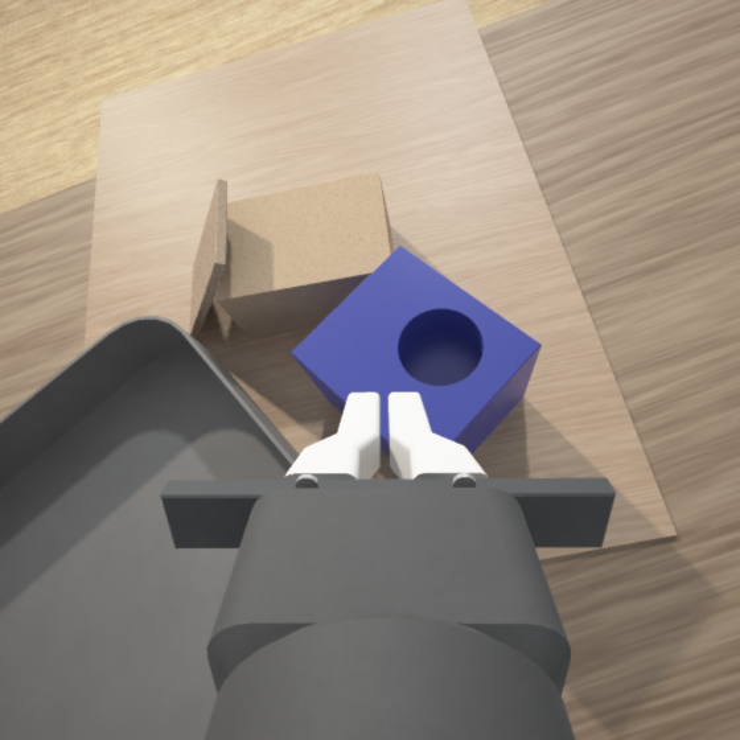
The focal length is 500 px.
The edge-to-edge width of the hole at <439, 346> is 3.5 cm.
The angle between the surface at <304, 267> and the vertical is 90°.
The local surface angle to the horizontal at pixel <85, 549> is 0°.
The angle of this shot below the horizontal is 66°.
